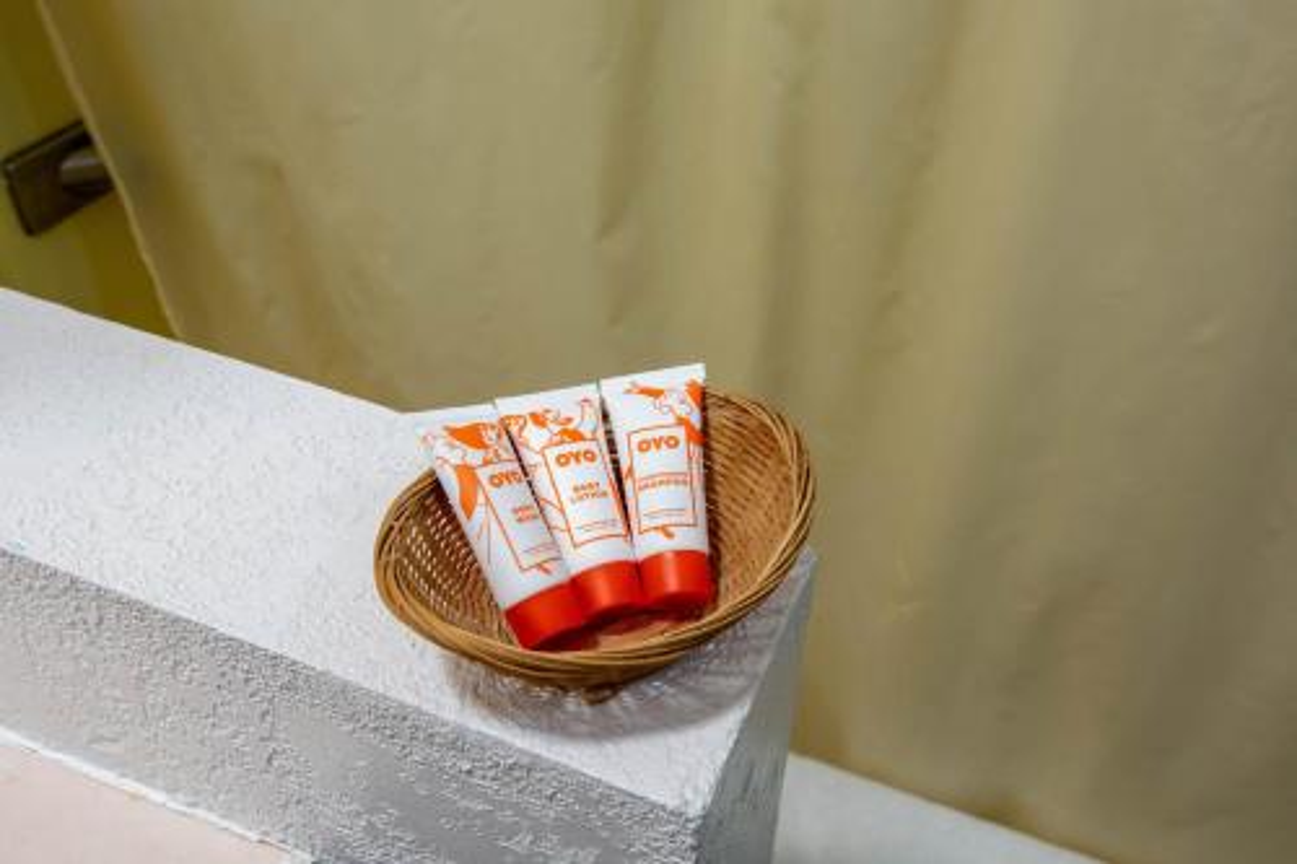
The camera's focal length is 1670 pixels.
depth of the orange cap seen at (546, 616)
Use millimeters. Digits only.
764
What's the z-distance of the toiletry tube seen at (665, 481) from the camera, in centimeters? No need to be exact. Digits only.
79
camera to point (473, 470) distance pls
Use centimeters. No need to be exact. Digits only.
79
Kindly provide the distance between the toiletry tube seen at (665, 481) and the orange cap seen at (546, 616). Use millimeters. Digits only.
87
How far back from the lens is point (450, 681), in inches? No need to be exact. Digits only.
30
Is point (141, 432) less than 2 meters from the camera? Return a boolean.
True
